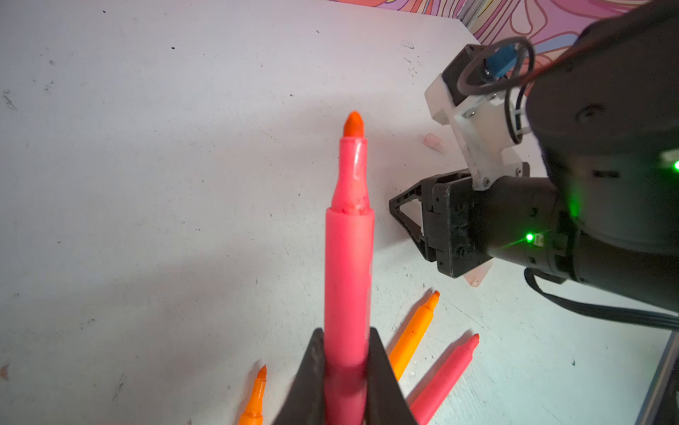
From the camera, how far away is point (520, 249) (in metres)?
0.156

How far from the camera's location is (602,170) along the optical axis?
0.087 meters

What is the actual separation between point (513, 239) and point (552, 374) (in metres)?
0.194

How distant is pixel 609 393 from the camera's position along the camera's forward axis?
0.837ft

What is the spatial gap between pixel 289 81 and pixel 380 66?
0.582 ft

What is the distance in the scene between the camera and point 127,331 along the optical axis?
15.7 centimetres

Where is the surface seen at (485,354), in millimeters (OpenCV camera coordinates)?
(140, 132, 231)

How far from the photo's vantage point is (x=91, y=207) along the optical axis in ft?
0.592

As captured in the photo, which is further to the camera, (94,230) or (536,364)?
(536,364)

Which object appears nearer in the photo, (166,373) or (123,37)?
(166,373)

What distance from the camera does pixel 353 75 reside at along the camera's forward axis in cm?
36.9

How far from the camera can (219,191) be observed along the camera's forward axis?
0.219 m

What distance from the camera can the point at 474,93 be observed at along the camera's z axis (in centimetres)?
16.2

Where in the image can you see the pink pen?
(349,258)

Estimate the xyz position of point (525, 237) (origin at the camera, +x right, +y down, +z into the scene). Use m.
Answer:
(0.118, 0.017, 0.151)

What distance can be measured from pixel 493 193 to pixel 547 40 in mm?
618

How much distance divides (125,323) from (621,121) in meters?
0.266

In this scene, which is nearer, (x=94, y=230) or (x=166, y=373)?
(x=166, y=373)
